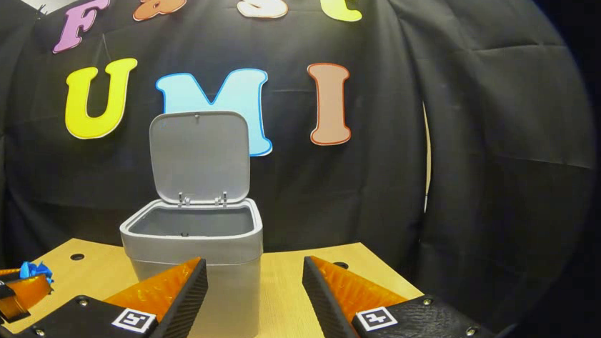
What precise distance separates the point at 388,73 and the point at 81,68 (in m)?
1.12

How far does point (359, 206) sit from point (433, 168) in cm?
31.2

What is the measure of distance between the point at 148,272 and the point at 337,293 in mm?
253

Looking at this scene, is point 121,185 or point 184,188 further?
point 121,185

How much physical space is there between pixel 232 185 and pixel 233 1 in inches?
29.27

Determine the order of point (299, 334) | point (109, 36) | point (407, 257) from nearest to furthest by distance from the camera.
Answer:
point (299, 334)
point (109, 36)
point (407, 257)

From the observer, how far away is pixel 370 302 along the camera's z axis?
0.09m

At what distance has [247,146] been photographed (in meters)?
0.41

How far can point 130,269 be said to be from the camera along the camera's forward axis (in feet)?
1.57

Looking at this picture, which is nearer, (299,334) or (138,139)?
(299,334)

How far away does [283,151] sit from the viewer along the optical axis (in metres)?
0.68

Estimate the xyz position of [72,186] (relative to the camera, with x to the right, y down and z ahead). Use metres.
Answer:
(-0.779, 0.080, 0.491)

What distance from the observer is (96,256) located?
48.1 cm

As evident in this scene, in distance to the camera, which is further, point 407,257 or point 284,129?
point 407,257

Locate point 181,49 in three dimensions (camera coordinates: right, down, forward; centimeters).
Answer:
(-35.5, -43.3, 55.3)

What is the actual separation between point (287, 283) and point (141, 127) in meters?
0.66

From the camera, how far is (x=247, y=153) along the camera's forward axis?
416 millimetres

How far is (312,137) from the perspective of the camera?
705mm

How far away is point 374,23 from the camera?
698 mm

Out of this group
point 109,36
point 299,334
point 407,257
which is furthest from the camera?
point 407,257

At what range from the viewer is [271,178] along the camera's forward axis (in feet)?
2.25

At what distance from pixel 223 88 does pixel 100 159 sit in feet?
1.57

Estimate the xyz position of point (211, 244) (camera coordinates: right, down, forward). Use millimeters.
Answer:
(-97, 98, 229)
